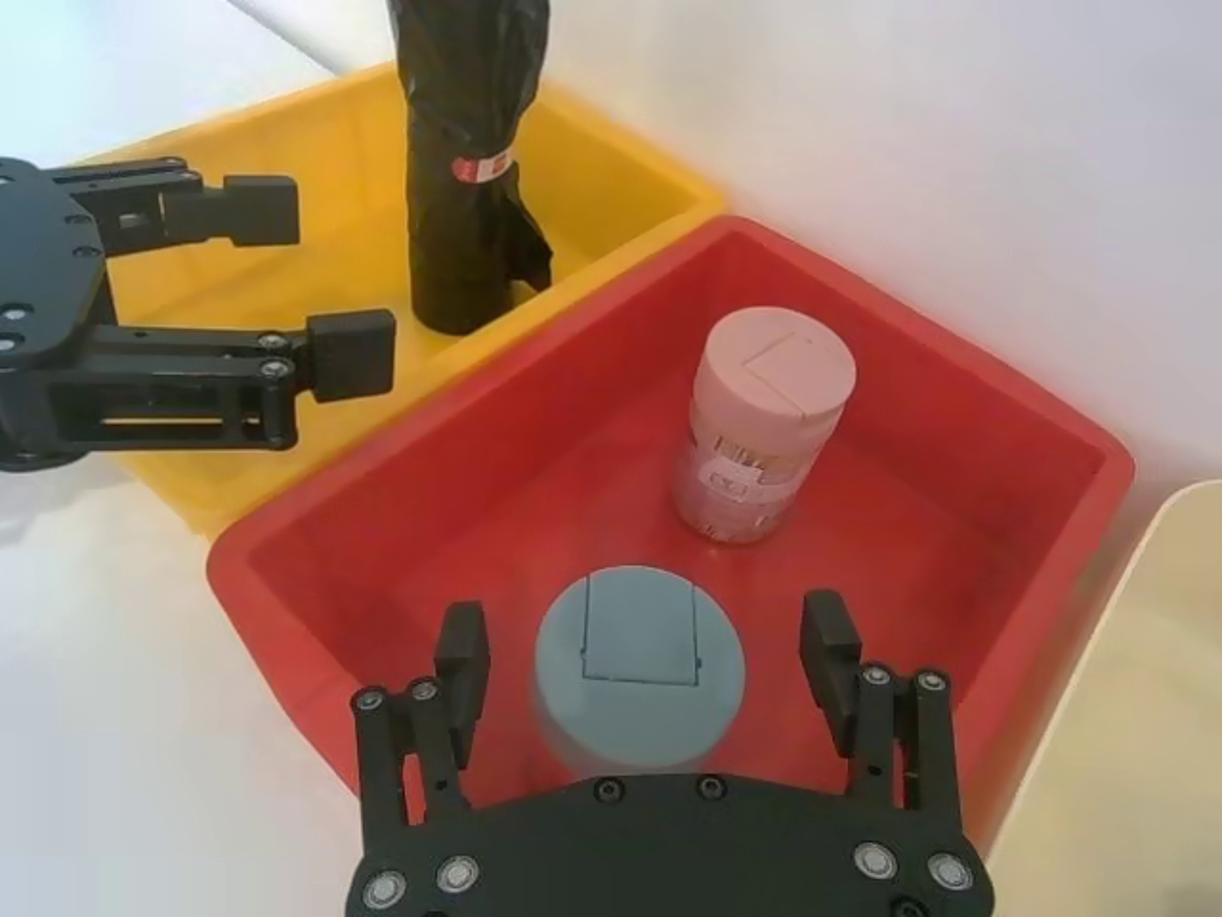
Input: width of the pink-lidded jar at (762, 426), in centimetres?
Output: 4.7
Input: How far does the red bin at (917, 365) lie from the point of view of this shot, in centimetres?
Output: 28.5
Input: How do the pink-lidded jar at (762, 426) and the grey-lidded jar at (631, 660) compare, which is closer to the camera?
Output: grey-lidded jar
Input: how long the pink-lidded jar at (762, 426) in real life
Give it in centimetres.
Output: 8.7
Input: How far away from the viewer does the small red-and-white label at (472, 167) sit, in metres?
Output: 0.273
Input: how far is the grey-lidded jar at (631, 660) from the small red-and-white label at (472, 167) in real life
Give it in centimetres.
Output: 19.1
